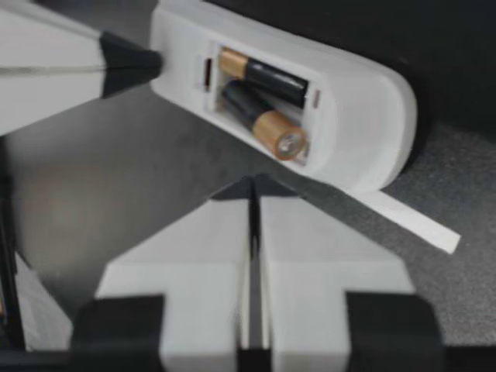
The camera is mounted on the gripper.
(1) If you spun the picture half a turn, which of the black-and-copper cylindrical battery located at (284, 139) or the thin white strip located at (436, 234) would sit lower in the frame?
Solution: The black-and-copper cylindrical battery
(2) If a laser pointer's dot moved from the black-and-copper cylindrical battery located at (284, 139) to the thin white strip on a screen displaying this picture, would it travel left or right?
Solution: Right
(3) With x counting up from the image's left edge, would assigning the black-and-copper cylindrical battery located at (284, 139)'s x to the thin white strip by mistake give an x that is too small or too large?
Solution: Too small
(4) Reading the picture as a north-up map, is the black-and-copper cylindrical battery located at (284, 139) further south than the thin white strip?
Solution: No
